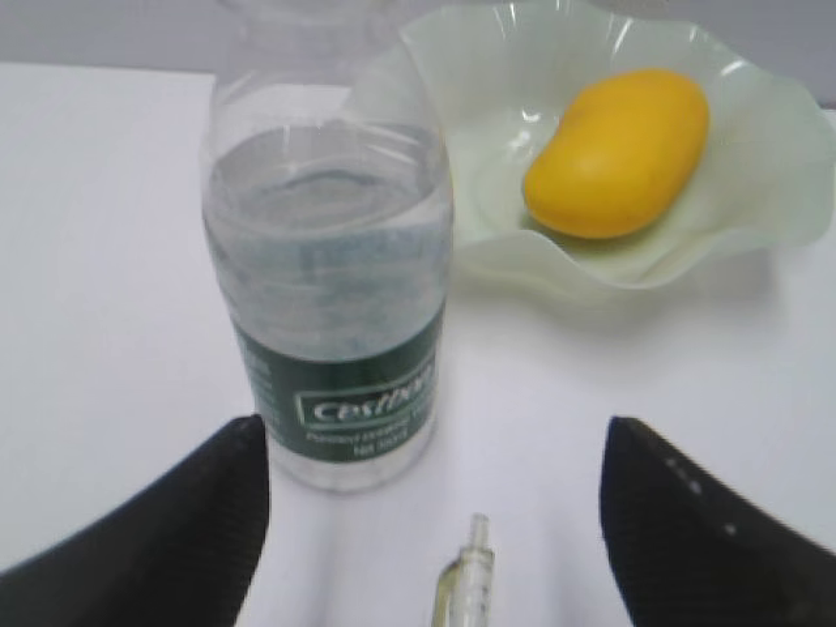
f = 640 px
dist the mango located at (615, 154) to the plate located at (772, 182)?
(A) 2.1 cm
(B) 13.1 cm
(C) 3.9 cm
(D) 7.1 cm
D
